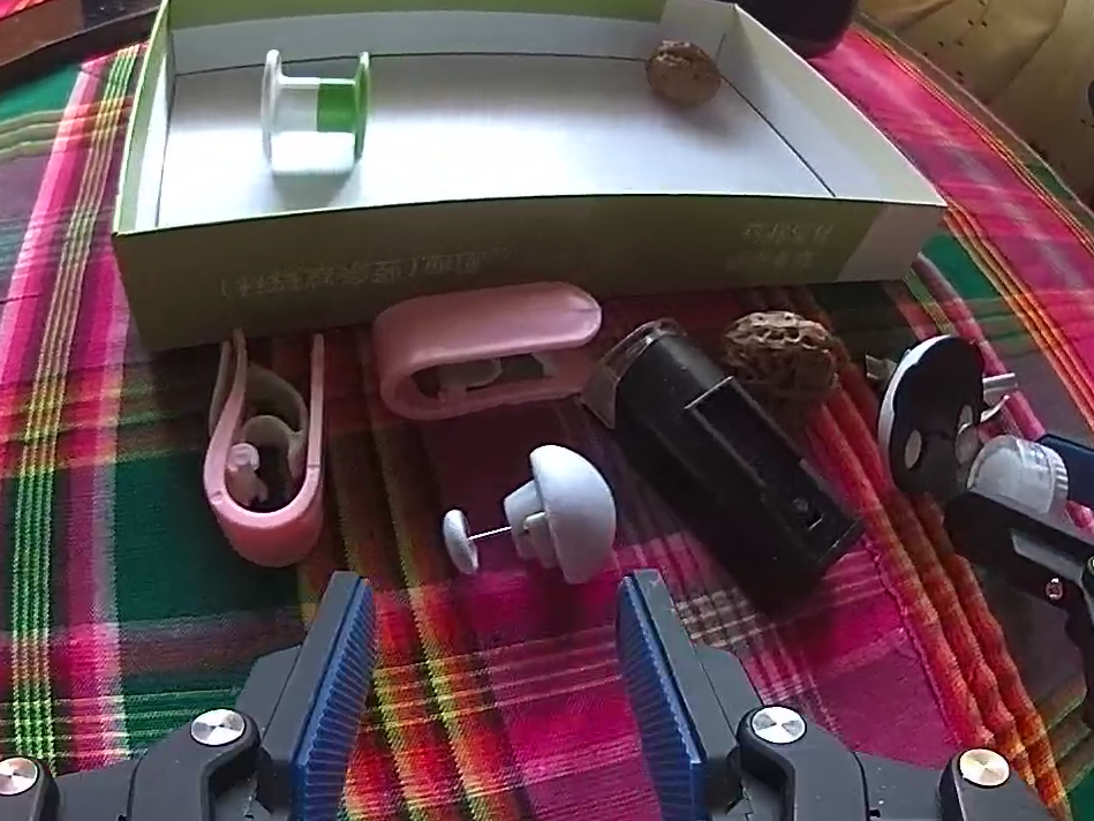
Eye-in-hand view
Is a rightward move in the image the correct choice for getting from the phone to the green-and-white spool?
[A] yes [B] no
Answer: [A] yes
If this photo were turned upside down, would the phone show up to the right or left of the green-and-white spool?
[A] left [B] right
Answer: [B] right
